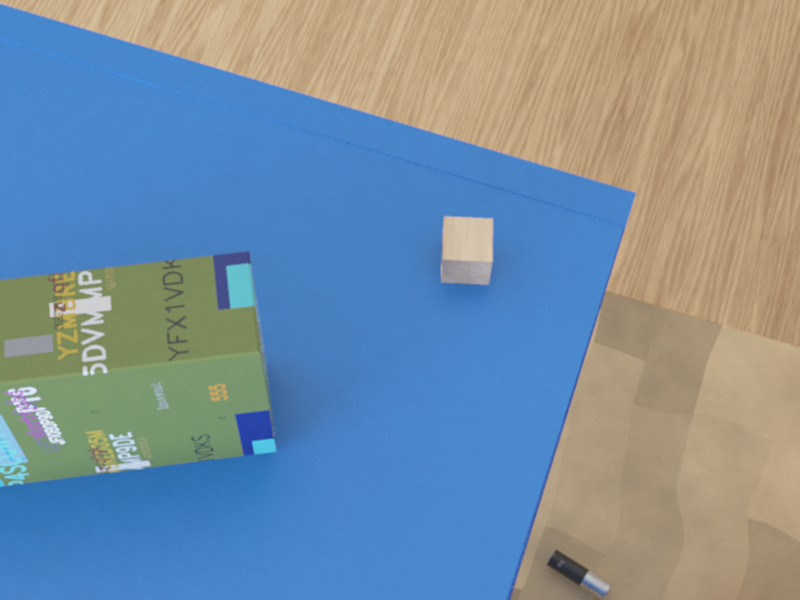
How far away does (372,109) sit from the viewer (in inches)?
81.81

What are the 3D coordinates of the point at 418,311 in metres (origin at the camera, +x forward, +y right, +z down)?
(0.573, 0.007, 0.004)

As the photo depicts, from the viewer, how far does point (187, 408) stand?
49.9cm

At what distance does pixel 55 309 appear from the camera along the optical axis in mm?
474

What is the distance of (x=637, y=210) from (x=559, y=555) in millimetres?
952

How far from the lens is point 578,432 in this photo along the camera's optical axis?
119.8cm

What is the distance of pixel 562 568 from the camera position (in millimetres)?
1133

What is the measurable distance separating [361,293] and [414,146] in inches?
2.80

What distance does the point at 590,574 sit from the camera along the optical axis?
113.0 cm

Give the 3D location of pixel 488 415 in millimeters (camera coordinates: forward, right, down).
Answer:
(554, 33, 43)

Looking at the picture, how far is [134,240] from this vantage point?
585 millimetres

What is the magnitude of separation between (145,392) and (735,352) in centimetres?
83.4

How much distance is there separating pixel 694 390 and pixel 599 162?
0.870 metres

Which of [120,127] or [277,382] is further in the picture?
[120,127]

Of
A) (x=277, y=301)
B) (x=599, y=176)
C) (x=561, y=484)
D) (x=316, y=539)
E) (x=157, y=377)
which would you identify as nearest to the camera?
(x=157, y=377)

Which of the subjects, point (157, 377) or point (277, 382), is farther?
point (277, 382)

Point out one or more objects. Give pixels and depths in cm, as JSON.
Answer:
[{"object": "cube", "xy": [467, 250], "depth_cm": 56.4}]

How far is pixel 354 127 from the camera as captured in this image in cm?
61.1
